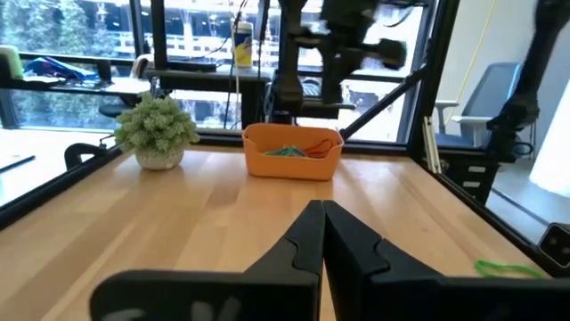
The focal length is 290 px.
Taking the little plant as the fixed target, in which direction, right or left, must the shallow rectangular orange bin at [268, 137] travel within the frame? Answer in JSON.
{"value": "left"}
Is the shallow rectangular orange bin at [268, 137] too big across to fit between gripper fingers set to 0.11 m? Answer in JSON.
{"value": true}
